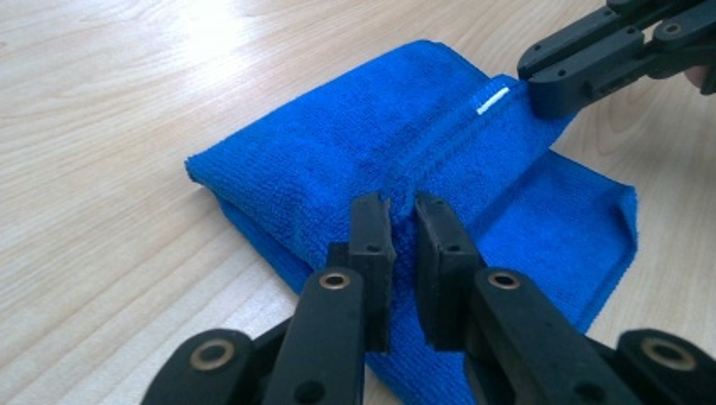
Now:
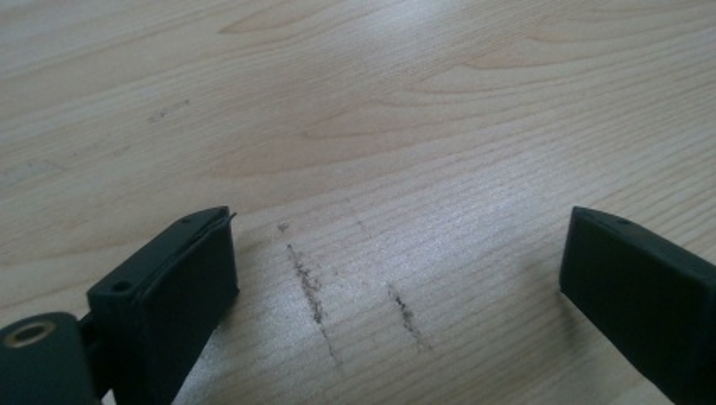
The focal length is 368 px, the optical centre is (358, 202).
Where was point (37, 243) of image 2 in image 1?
out of view
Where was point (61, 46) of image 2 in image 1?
out of view
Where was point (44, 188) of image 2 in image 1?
out of view
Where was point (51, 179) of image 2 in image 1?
out of view
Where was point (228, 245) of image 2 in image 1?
on the gripper
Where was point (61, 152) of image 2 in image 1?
out of view
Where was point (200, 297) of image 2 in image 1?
on the gripper
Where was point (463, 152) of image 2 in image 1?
out of view
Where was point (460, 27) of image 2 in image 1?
out of view
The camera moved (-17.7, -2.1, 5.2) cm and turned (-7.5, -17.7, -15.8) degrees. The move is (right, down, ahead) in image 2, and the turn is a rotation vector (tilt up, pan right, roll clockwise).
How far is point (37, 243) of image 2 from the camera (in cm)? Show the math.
Match in image 1: out of view, so can't triangulate
Depth ≈ 10.3 cm
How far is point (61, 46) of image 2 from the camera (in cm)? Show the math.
Match in image 1: out of view, so can't triangulate
Depth ≈ 13.1 cm
